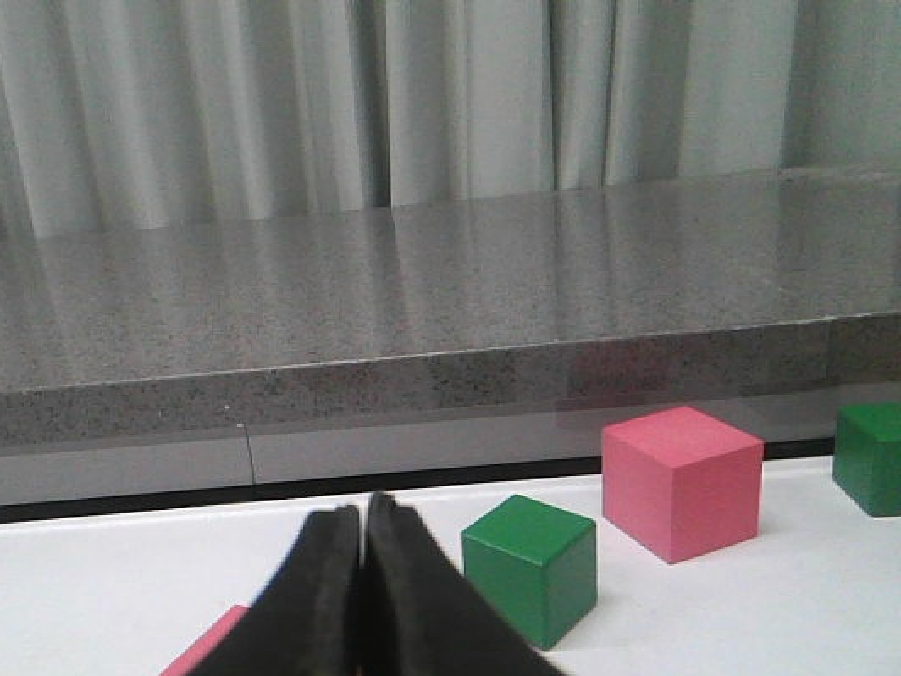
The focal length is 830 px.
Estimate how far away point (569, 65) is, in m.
1.065
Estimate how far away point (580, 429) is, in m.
0.555
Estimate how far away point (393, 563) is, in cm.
10.1
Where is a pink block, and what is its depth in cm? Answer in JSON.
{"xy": [681, 470], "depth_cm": 43.7}
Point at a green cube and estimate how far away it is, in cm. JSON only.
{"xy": [530, 551], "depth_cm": 39.4}
